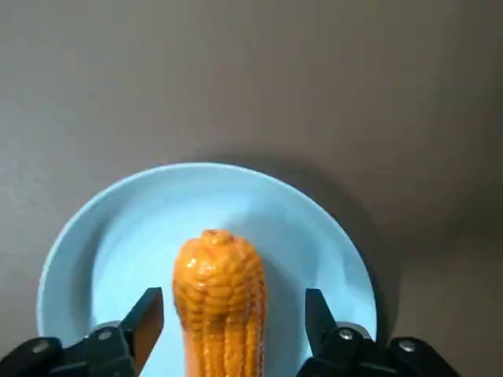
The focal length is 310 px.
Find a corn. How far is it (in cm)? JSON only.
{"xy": [219, 299], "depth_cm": 13.4}
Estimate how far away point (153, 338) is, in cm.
12.9
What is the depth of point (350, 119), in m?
0.162
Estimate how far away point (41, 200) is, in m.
0.174
